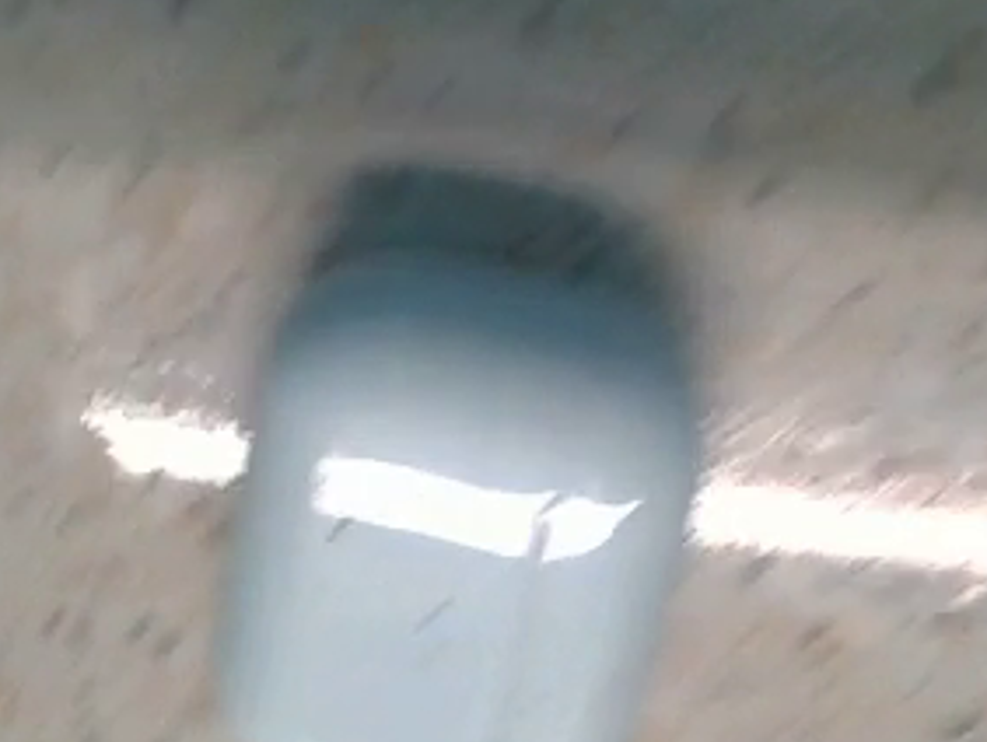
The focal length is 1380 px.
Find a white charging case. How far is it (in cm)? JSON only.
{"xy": [470, 477], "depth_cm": 13.2}
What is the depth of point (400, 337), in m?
0.134
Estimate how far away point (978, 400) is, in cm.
13.9
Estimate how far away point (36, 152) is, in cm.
14.3
